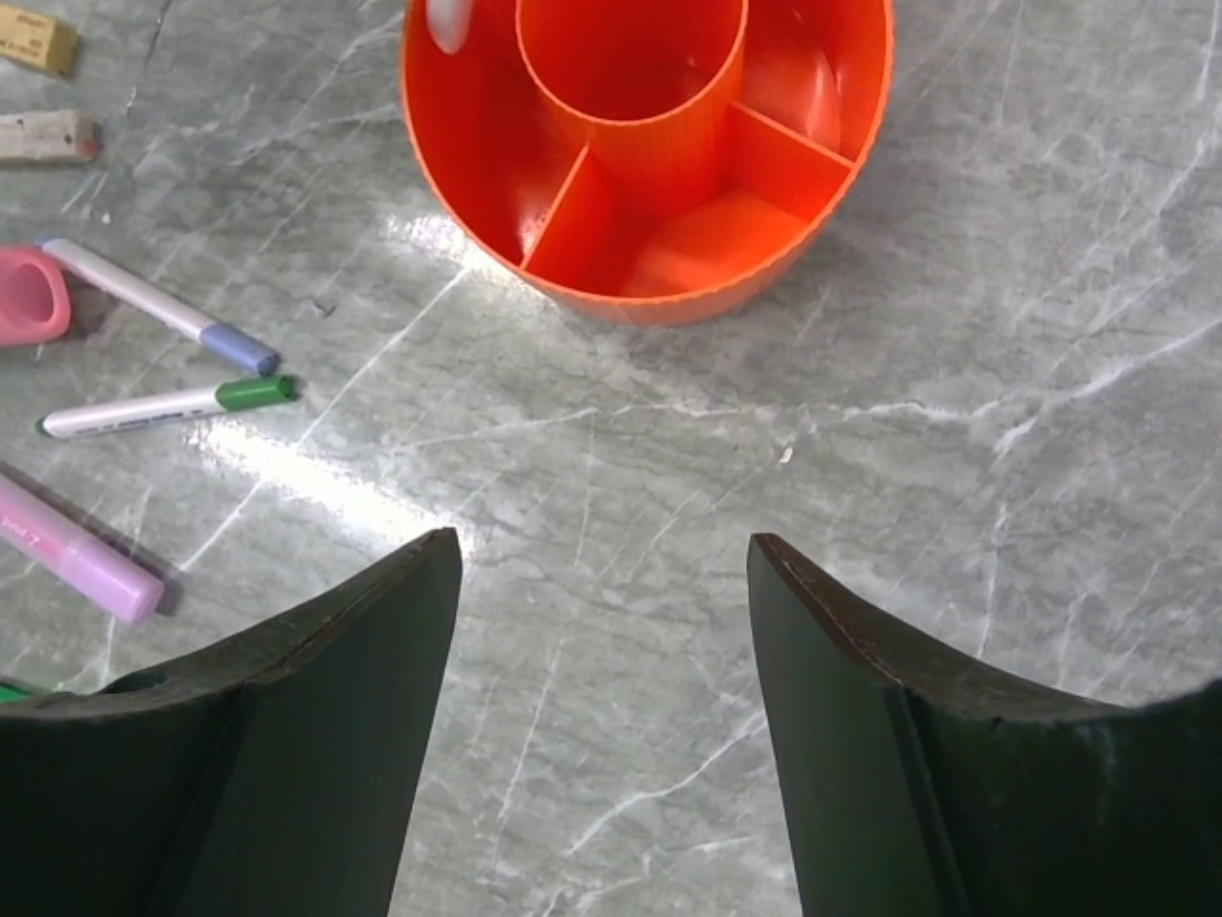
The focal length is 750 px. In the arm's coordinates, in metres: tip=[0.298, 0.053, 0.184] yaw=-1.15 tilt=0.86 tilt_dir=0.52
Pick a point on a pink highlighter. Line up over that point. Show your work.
Pink highlighter: at (35, 530)
Going straight down, the gripper lands at: (665, 491)
Gap right in the image ≈ -0.286 m
Gap up in the image ≈ -0.019 m
Image right, in the arm's axes = (cos(yaw), sin(yaw)) = (cos(-1.15), sin(-1.15)) = (0.408, -0.913)
Image up, in the arm's axes = (-sin(yaw), cos(yaw)) = (0.913, 0.408)
Move = gap right × image right + gap up × image up = -0.286 × (0.408, -0.913) + (-0.019) × (0.913, 0.408) = (-0.134, 0.253) m
Goal = tip + move = (0.298, 0.053) + (-0.134, 0.253) = (0.164, 0.306) m
Length of the move = √((-0.134)² + 0.253²) = 0.286 m
Lined up to begin with (within 0.02 m)? 0.286 ≥ 0.02, so no
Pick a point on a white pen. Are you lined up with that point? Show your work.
White pen: at (214, 335)
Going straight down, the gripper lands at: (665, 491)
Gap right in the image ≈ -0.200 m
Gap up in the image ≈ 0.069 m
Image right, in the arm's axes = (cos(yaw), sin(yaw)) = (cos(-1.15), sin(-1.15)) = (0.408, -0.913)
Image up, in the arm's axes = (-sin(yaw), cos(yaw)) = (0.913, 0.408)
Move = gap right × image right + gap up × image up = -0.200 × (0.408, -0.913) + 0.069 × (0.913, 0.408) = (-0.019, 0.211) m
Goal = tip + move = (0.298, 0.053) + (-0.019, 0.211) = (0.279, 0.264) m
Length of the move = √((-0.019)² + 0.211²) = 0.212 m
Lined up (within 0.02 m)? 0.212 ≥ 0.02, so no
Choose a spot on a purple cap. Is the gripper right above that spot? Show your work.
Purple cap: at (96, 568)
Going straight down, the gripper lands at: (665, 491)
Gap right in the image ≈ -0.255 m
Gap up in the image ≈ -0.035 m
Image right, in the arm's axes = (cos(yaw), sin(yaw)) = (cos(-1.15), sin(-1.15)) = (0.408, -0.913)
Image up, in the arm's axes = (-sin(yaw), cos(yaw)) = (0.913, 0.408)
Move = gap right × image right + gap up × image up = -0.255 × (0.408, -0.913) + (-0.035) × (0.913, 0.408) = (-0.136, 0.219) m
Goal = tip + move = (0.298, 0.053) + (-0.136, 0.219) = (0.162, 0.272) m
Length of the move = √((-0.136)² + 0.219²) = 0.258 m
Lined up (within 0.02 m)? 0.258 ≥ 0.02, so no
